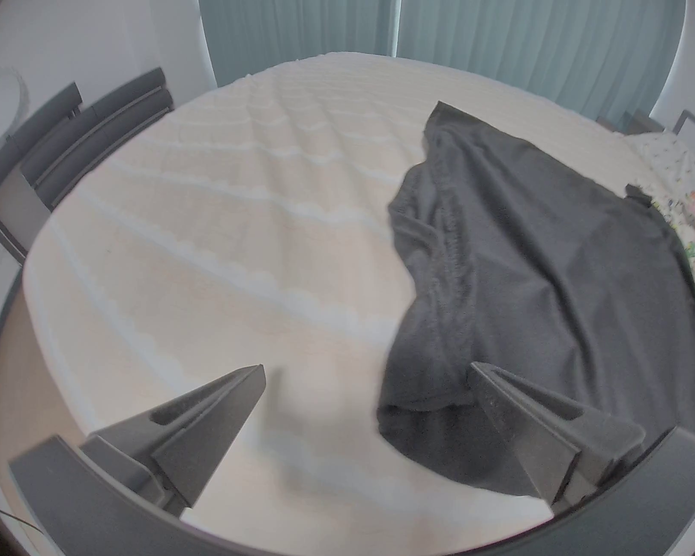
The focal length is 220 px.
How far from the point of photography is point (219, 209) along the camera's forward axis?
184 mm

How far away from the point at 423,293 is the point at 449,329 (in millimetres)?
28

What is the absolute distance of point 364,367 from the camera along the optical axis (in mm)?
116

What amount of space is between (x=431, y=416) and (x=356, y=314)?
0.069 meters

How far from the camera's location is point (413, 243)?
0.507ft

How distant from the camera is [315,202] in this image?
182mm

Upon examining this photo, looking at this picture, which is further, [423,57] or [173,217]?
[423,57]

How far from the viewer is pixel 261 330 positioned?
12.8 centimetres

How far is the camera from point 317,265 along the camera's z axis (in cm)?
15.0

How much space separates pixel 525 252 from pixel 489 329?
0.082 meters

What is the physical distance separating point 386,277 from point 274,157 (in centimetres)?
18.9

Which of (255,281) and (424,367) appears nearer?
(424,367)

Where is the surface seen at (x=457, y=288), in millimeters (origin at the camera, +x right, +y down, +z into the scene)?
(68, 7, 129)

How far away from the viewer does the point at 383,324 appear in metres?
0.127

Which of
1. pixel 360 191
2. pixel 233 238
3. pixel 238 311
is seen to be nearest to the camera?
pixel 238 311

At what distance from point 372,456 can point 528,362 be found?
3.95 inches

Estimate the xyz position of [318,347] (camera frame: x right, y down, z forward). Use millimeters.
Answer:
(-17, 39, 122)

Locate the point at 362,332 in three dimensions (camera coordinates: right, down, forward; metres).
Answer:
(0.008, 0.031, 0.126)

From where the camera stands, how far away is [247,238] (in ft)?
0.539

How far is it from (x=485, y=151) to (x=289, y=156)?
24.1 centimetres

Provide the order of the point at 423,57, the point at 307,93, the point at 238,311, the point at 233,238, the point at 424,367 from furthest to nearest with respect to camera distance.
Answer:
the point at 423,57
the point at 307,93
the point at 233,238
the point at 238,311
the point at 424,367

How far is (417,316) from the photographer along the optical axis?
0.127m

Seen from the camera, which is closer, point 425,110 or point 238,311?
point 238,311
